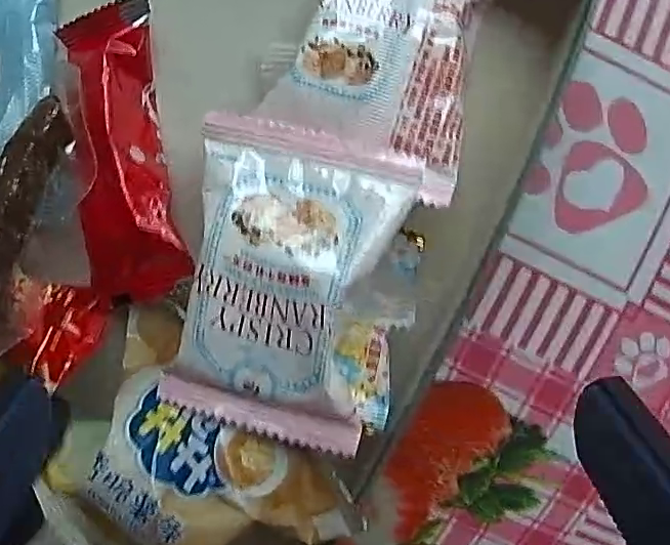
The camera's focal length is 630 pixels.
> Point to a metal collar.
There isn't a metal collar in this view.
